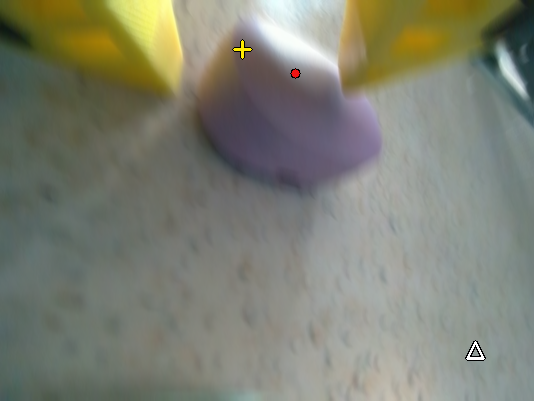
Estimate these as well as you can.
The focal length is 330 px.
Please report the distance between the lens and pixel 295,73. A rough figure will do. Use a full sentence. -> Pixel 295,73 sits 8 centimeters from the camera.
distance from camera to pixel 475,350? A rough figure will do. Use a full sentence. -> Seen from the camera, pixel 475,350 lies at a depth of 14 centimeters.
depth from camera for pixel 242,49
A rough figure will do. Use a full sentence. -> The distance from the camera to pixel 242,49 is 8 centimeters.
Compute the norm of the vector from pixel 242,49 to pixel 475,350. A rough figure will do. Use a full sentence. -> The 3D distance between pixel 242,49 and pixel 475,350 comes to 16 centimeters.
